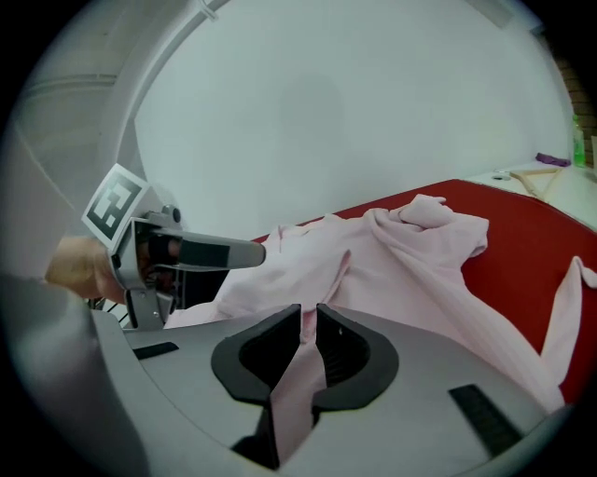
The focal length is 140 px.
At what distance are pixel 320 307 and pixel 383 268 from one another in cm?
8.5

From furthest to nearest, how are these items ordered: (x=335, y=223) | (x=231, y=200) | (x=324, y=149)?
1. (x=231, y=200)
2. (x=324, y=149)
3. (x=335, y=223)

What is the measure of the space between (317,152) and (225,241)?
0.420m

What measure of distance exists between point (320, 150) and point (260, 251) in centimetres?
40.5

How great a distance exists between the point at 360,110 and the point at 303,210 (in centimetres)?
38.1

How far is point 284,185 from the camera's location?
1.602ft

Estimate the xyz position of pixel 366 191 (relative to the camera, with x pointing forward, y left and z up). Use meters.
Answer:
(0.426, -0.200, 0.148)

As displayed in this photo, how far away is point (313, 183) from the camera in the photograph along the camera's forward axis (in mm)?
461

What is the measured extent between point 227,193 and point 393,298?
0.661 m

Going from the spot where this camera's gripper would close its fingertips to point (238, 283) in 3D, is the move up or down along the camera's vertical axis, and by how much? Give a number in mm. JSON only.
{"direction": "down", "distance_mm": 33}

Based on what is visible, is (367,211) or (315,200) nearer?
(367,211)

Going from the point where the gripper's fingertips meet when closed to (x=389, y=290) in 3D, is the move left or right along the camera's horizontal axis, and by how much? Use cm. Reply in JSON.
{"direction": "right", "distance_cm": 8.1}

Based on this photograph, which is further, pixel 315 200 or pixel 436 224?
pixel 315 200

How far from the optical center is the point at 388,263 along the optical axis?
0.138 metres

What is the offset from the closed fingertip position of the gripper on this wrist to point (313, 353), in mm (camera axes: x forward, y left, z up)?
(-10, -15, -43)

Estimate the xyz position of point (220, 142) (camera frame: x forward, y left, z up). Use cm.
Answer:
(46.5, 34.5, 39.1)

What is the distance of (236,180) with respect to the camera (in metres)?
0.522

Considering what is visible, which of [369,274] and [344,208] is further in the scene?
[344,208]

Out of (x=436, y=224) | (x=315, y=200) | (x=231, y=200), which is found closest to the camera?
(x=436, y=224)

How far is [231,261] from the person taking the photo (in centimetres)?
12.4

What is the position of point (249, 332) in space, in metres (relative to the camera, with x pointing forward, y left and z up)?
(0.063, 0.029, -0.050)

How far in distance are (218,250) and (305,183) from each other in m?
0.410

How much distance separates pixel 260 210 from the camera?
1.808 feet

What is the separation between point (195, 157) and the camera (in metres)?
0.519

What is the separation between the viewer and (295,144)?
0.419m

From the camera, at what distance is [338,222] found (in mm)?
340

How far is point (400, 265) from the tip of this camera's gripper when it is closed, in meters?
0.111
